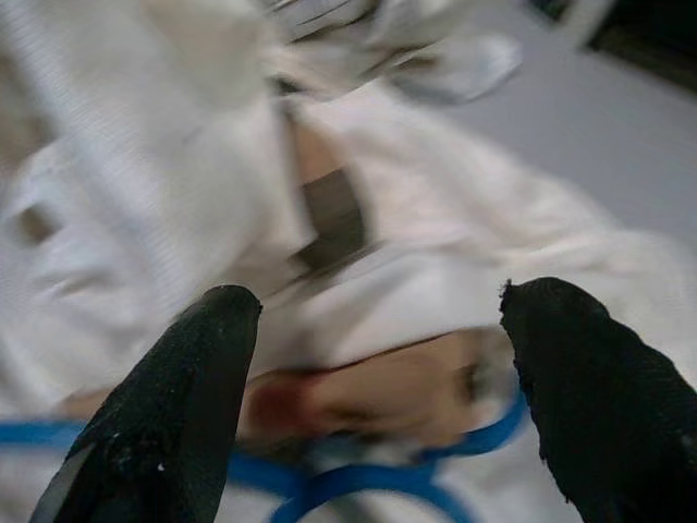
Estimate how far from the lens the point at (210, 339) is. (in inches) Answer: 3.0
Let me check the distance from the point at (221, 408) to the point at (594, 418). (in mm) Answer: 61
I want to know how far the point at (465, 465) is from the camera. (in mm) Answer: 154
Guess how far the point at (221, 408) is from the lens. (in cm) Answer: 7.6
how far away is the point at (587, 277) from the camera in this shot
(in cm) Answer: 24.8
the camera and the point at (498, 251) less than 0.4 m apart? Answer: yes
